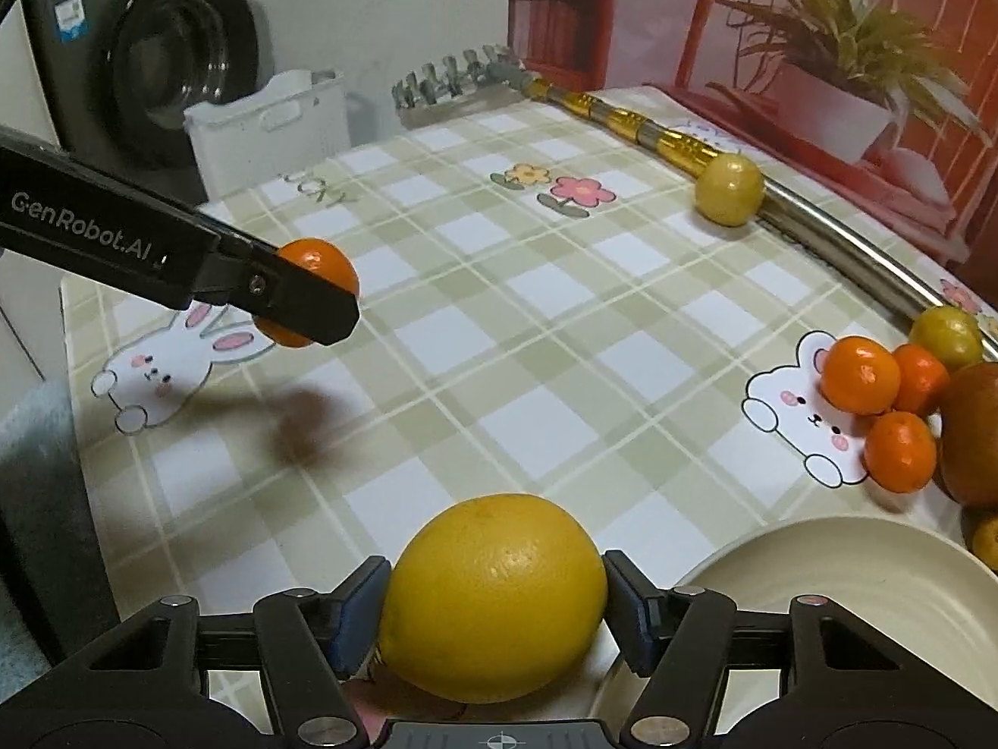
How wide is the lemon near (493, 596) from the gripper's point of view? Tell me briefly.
Just about 50 millimetres.

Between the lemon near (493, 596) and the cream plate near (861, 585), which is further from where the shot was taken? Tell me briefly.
My answer is the cream plate.

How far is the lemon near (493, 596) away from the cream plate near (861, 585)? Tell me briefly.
Just about 152 millimetres.

